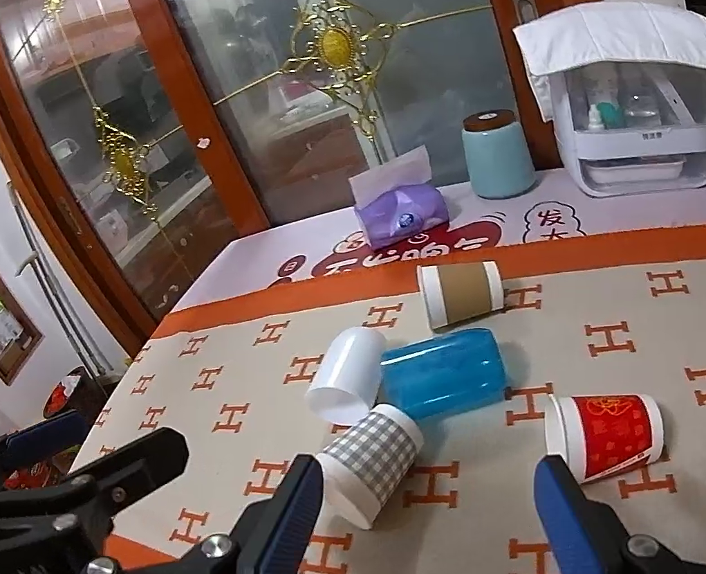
**Question:** Say the depth of the purple tissue pack @ [403, 214]. Use cm.
**Answer:** 64.3

**Question:** Camera-to-pale blue canister @ [498, 156] range? Use cm.
**Answer:** 61.7

**Question:** What margin of depth does the brown-sleeved cup @ [462, 294] have over the grey checked cup @ [370, 460]? Use cm.
**Answer:** 13.2

**Question:** In terms of depth, which comes first from the camera: the red cup @ [607, 440] or the white appliance @ [635, 118]?
**Answer:** red cup

**Question:** Depth estimate for the white cup @ [346, 375], please. Use cm.
**Answer:** 37.8

